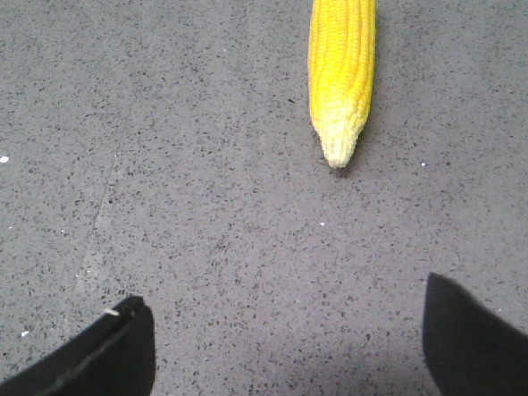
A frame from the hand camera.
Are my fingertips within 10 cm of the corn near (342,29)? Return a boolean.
False

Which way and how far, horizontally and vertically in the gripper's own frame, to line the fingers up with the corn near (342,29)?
3.9 cm to the right, then 7.7 cm up

